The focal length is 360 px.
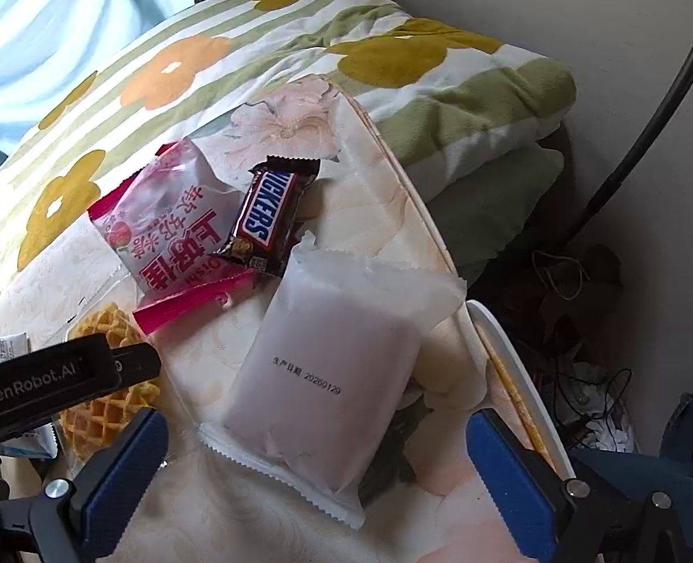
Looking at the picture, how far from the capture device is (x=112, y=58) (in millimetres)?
734

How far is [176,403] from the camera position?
16.7 cm

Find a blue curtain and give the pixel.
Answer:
(45, 29)

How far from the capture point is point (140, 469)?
0.258 feet

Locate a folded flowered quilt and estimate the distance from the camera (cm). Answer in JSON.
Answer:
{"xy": [292, 40], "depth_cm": 58.9}

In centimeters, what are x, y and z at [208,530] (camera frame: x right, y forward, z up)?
(-6.8, 13.8, -12.6)

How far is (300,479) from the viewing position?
12.2 cm

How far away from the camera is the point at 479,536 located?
0.395 feet

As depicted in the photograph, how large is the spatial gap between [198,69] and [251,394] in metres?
0.75

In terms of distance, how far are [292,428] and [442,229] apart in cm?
39.9

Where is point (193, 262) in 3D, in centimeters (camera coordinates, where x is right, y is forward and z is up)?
(-8.3, 18.1, 1.1)

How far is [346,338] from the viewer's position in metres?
0.13

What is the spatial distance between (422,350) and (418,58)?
42.7cm

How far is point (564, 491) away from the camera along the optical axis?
0.06 m

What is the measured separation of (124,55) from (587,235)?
4.116ft

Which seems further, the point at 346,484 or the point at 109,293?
the point at 109,293

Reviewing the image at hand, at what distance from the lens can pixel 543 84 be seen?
1.141 ft

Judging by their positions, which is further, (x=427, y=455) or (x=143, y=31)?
(x=143, y=31)

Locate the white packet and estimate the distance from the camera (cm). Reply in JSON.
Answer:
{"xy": [321, 380], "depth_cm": 12.5}
